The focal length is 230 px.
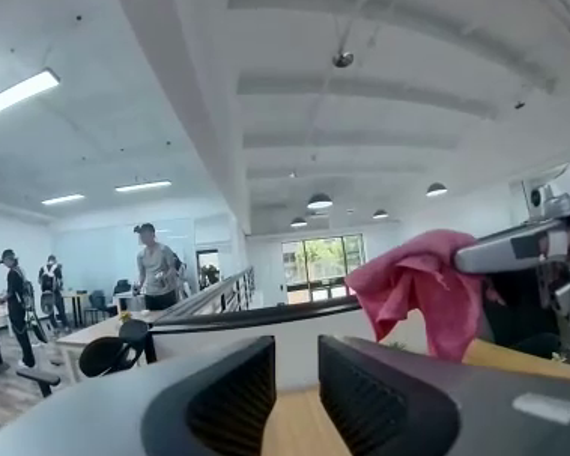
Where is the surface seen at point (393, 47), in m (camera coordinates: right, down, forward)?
(1.462, -2.523, 2.463)

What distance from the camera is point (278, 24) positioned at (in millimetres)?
2131

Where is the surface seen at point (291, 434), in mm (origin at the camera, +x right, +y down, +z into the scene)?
(8, 522, 456)

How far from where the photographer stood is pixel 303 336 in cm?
71.4

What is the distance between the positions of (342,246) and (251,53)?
5167 millimetres

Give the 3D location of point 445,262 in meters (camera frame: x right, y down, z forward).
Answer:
(0.150, 0.032, 0.182)

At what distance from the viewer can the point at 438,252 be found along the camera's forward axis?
18.5 centimetres

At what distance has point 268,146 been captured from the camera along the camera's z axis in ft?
15.200

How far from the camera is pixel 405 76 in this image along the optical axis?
3.037 metres

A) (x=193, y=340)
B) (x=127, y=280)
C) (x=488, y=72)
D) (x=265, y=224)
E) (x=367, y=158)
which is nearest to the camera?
(x=193, y=340)

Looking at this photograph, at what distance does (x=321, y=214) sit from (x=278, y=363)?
5.957 metres

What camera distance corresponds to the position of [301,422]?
0.501 m

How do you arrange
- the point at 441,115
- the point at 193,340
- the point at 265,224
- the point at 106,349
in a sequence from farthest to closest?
the point at 265,224 > the point at 441,115 > the point at 193,340 > the point at 106,349

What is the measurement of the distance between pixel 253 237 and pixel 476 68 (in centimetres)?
615.3

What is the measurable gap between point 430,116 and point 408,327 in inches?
196.89

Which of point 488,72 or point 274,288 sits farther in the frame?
point 274,288

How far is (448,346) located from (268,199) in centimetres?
630.7

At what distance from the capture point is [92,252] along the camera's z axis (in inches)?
179.56

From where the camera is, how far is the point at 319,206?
4644 mm

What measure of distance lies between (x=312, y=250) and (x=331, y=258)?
60.0 centimetres

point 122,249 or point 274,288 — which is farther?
point 274,288

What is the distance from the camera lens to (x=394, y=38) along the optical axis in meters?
2.297

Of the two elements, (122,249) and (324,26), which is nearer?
(324,26)
